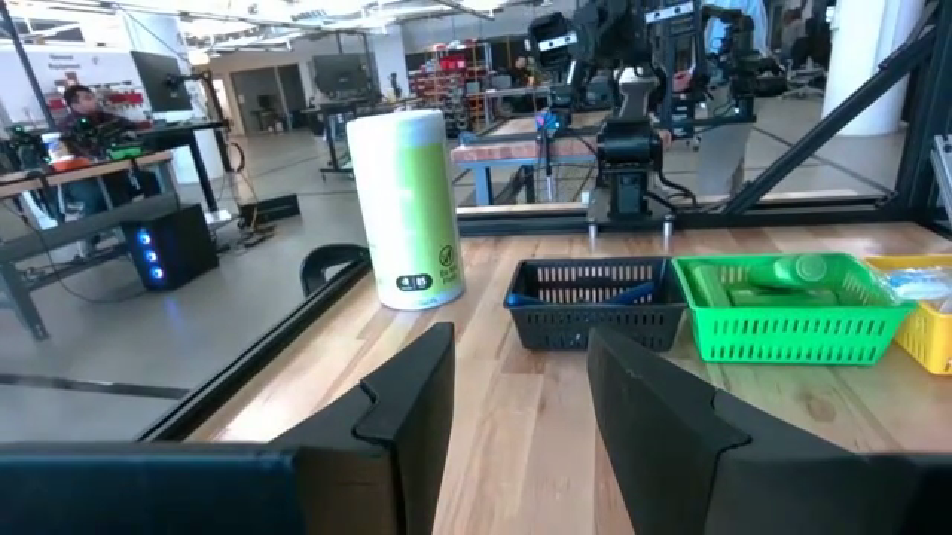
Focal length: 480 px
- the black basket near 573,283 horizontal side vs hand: right
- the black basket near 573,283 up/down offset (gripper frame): down: 0.137 m
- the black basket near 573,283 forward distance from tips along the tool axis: 0.398 m
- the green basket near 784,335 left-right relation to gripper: right
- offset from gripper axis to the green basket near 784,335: right: 0.236 m, down: 0.125 m
